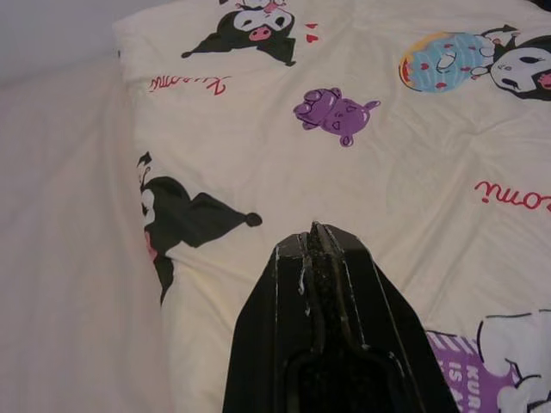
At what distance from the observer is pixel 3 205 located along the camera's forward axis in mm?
515

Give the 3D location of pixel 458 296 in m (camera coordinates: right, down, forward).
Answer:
(0.142, 0.071, 0.283)

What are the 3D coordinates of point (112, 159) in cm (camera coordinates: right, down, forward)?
(-25.0, -7.1, 52.2)

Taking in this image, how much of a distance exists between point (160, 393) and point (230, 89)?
376 millimetres

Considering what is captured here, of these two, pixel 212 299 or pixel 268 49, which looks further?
pixel 268 49

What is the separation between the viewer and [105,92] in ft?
2.095

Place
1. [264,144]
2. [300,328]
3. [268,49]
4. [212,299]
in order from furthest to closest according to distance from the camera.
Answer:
[268,49] > [264,144] > [212,299] > [300,328]

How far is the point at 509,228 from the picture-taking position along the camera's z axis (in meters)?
0.311

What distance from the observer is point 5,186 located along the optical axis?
539 mm

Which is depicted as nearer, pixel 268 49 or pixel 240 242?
pixel 240 242

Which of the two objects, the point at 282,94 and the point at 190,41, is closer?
the point at 282,94

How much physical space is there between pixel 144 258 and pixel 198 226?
0.097m

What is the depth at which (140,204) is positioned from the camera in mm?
457

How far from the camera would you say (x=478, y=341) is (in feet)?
0.865

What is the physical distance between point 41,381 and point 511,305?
44.0cm

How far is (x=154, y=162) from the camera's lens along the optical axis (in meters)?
0.433

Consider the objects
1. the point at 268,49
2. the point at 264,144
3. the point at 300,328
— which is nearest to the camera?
the point at 300,328

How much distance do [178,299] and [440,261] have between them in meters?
0.239

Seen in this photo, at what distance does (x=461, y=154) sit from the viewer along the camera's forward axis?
1.211 feet

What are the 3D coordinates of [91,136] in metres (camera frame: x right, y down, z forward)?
(-0.307, -0.116, 0.568)

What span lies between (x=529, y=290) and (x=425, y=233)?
0.288 feet

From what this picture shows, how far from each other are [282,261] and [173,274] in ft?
0.962

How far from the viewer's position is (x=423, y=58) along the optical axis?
1.528 feet
